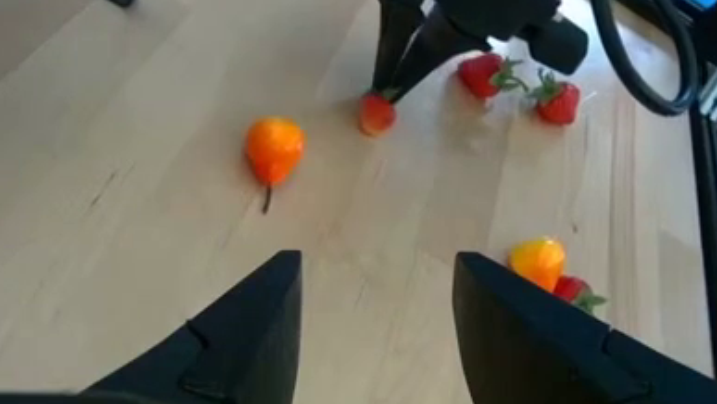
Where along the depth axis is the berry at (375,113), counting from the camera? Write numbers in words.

thirty-eight centimetres

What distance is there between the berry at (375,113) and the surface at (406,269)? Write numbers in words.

ten centimetres

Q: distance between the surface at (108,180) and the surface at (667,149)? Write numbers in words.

forty-eight centimetres

